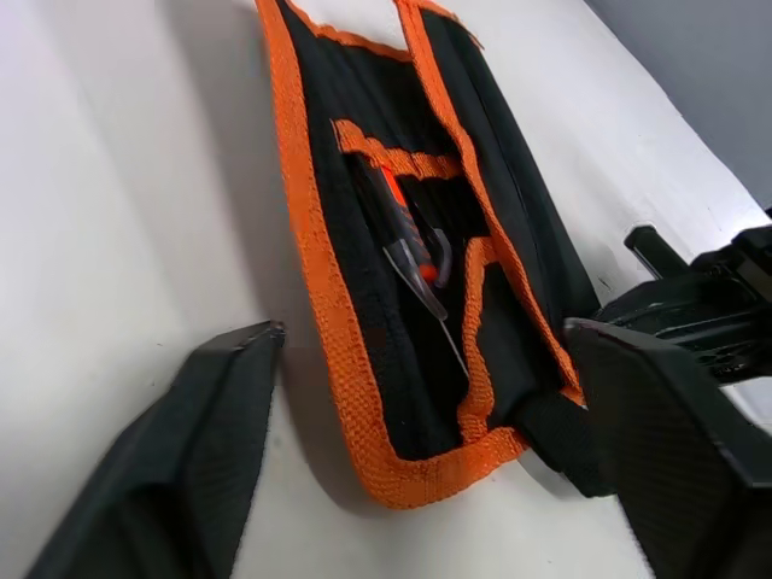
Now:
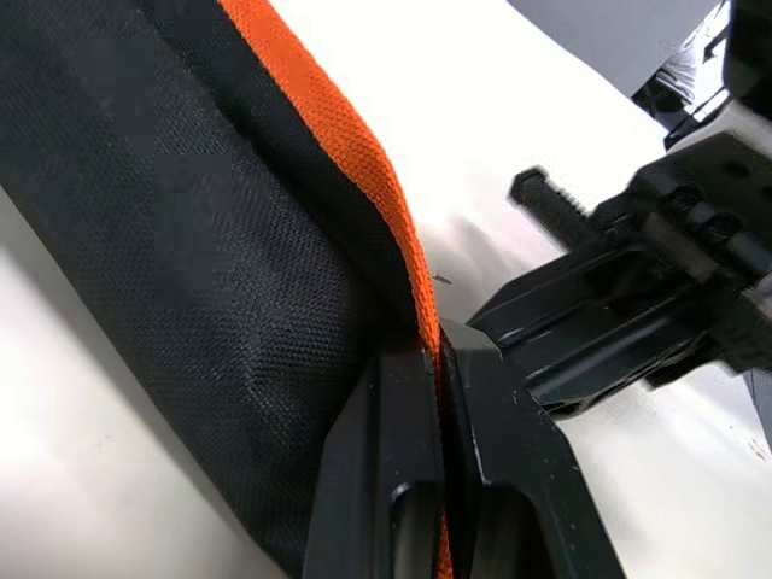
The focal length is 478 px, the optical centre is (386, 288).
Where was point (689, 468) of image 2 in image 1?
hidden
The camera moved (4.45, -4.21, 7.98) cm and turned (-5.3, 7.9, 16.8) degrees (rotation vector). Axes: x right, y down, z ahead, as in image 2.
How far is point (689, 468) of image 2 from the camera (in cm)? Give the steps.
Same point in image 1: hidden, so can't triangulate
Depth by eye ≈ 16.6 cm
